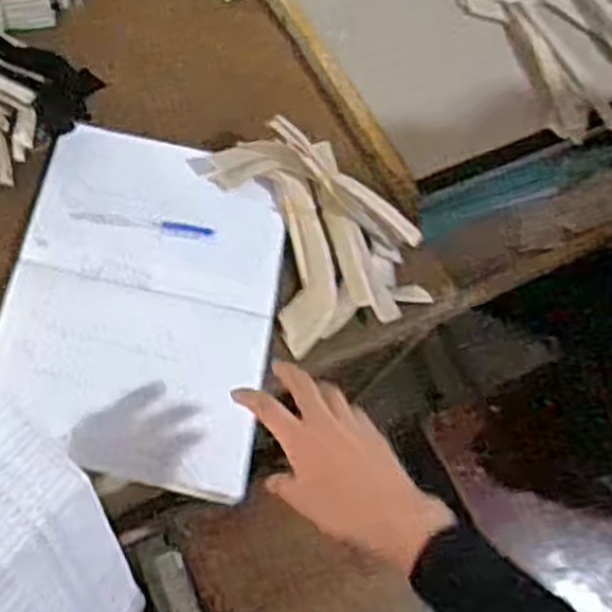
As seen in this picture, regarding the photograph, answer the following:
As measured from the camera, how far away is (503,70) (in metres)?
0.966

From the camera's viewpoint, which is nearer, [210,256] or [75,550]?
[75,550]

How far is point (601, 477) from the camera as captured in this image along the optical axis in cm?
109.8

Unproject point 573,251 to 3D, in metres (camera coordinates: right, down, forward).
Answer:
(0.301, -0.070, 1.028)

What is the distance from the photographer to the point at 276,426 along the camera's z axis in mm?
629

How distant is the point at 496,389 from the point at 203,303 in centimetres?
45.9

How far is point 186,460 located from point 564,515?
0.560 metres

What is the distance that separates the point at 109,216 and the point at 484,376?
1.740 ft

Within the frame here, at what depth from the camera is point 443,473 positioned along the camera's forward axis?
1.089 meters

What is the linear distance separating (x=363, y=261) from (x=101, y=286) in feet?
0.840

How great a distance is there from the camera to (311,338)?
794 millimetres

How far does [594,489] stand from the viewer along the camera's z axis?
1.103 meters

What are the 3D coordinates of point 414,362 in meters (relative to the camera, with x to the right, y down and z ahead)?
(0.126, 0.065, 1.082)

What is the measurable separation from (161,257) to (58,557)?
0.335m

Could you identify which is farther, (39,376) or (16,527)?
(39,376)

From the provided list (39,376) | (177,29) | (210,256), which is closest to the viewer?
(39,376)

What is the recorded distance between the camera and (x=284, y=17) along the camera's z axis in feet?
3.050

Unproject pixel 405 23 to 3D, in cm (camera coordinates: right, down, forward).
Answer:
(11.6, -34.0, 98.7)

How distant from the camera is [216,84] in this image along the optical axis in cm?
89.8

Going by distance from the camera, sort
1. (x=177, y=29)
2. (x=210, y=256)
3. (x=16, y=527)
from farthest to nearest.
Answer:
(x=177, y=29)
(x=210, y=256)
(x=16, y=527)

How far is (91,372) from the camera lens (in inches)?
28.98

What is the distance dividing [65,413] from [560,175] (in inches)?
24.42

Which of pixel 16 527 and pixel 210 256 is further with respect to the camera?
pixel 210 256
